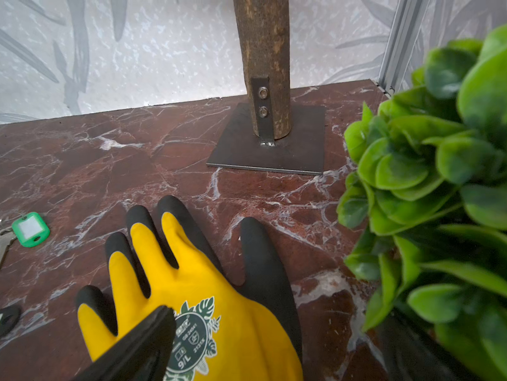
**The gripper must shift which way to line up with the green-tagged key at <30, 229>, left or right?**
left

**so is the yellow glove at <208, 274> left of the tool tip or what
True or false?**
true

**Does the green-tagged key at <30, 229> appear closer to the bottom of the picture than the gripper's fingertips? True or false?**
false

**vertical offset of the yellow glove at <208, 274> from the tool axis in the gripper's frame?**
2.3 cm down

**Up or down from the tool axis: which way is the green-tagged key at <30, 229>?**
down

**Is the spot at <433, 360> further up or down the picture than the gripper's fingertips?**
down

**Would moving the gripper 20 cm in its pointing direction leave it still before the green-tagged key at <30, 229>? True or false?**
false

